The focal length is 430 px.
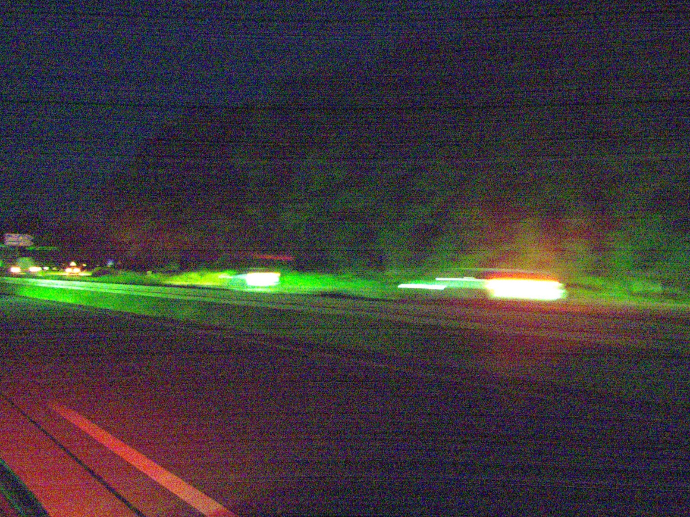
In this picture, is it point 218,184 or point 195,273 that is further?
point 195,273

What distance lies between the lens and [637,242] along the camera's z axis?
22168 millimetres

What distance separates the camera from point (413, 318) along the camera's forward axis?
268 inches

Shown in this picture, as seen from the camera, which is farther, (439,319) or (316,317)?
(316,317)

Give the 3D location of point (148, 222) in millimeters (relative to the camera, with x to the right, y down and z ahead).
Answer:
(-20504, -3684, 44640)

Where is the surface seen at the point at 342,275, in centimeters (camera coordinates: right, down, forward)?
(-21, 127, 3258)

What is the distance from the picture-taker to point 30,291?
65.1 ft

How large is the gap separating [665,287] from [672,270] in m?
1.64

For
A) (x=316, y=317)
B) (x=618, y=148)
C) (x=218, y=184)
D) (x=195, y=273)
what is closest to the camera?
(x=316, y=317)

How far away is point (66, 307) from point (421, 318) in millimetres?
13128

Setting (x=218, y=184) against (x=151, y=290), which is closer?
(x=151, y=290)

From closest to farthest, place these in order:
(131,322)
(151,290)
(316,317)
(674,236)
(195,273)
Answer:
(316,317) < (131,322) < (151,290) < (674,236) < (195,273)

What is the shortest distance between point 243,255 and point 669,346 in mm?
41854

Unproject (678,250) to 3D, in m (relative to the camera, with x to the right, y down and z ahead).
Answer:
(15.97, -0.39, 20.79)

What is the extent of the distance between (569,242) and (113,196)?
54223mm

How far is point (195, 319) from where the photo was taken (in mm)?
10665

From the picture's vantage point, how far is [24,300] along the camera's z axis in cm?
1805

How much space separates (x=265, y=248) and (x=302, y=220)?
1185 cm

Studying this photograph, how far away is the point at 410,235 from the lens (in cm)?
3018

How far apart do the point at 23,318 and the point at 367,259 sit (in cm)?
2516

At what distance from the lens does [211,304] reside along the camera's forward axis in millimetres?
10676

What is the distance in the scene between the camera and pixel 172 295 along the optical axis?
38.8 feet

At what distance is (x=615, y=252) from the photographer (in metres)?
23.4
